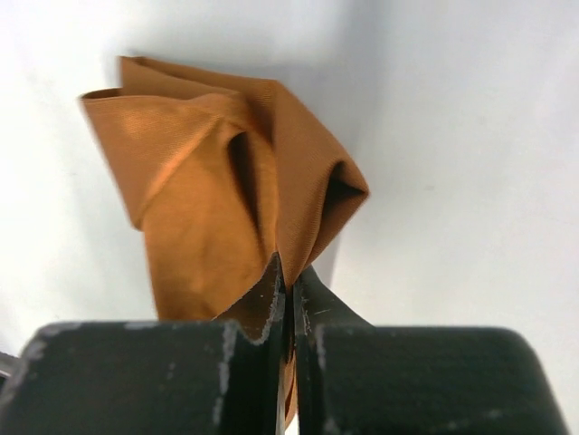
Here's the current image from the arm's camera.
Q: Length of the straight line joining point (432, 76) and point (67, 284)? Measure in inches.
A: 12.2 in
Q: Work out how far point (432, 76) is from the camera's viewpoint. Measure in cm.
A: 15.1 cm
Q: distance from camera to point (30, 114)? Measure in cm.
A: 22.6 cm
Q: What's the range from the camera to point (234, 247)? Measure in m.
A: 0.203 m
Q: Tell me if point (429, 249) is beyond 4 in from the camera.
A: yes
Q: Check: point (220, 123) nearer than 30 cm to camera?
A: yes
